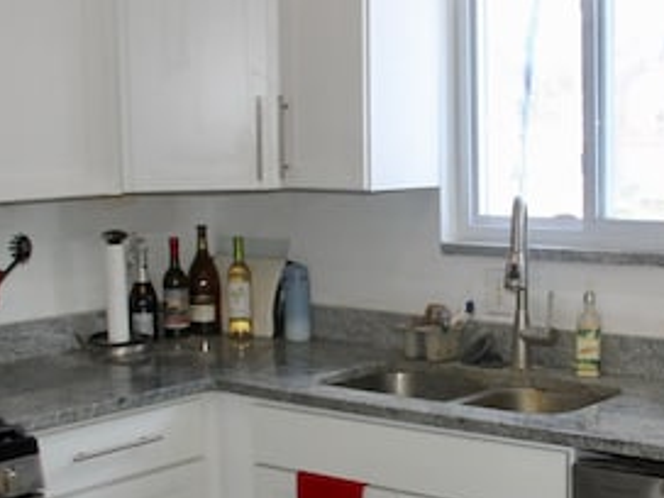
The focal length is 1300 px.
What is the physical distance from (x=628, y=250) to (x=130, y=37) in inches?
56.1

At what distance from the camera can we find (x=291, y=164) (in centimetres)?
356

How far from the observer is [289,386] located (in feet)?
10.6

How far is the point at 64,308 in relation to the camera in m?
3.82

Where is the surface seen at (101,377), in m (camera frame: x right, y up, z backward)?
(-0.60, -0.33, -3.39)

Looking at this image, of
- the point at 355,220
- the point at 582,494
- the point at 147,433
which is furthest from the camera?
the point at 355,220

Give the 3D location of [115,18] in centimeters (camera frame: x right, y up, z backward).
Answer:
(-57, 60, -349)

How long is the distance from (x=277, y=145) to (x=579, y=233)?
853mm

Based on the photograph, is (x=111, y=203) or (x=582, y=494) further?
(x=111, y=203)

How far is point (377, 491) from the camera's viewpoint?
10.1 ft

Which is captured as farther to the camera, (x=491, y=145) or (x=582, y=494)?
(x=491, y=145)

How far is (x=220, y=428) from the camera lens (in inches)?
133

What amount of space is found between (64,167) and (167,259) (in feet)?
2.51

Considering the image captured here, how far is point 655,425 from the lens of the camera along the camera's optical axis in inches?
108

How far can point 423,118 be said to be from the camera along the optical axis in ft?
11.7

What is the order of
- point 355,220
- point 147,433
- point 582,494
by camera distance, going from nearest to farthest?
point 582,494
point 147,433
point 355,220

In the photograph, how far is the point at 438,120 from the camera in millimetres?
3636

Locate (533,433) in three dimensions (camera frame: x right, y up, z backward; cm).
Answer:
(43, -39, -276)

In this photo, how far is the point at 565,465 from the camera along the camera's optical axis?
274 cm

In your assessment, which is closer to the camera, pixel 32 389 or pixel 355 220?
pixel 32 389

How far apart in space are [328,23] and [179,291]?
3.15 ft

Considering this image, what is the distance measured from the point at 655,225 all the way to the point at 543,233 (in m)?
0.33

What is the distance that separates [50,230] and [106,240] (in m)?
0.19
